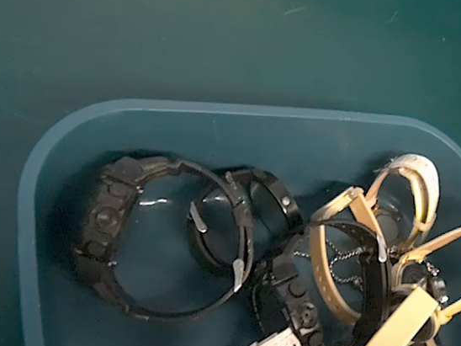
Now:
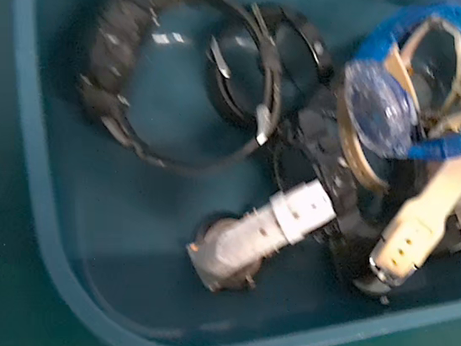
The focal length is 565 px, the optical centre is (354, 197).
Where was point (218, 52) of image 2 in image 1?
[196, 213]
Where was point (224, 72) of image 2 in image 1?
[202, 230]
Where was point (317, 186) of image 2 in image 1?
[287, 331]
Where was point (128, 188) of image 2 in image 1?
[116, 342]
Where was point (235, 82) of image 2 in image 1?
[215, 235]
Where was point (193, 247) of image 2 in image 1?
out of view
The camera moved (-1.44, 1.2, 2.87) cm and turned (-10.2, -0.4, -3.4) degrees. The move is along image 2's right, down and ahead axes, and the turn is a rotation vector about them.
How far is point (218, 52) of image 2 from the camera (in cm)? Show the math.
In image 1: (196, 213)
Lens distortion: small, but non-square pixels can throw off triangulation
Depth by eye ≈ 25.5 cm
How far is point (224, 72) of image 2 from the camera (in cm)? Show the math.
In image 1: (202, 230)
Lens distortion: small, but non-square pixels can throw off triangulation
Depth by eye ≈ 25.6 cm
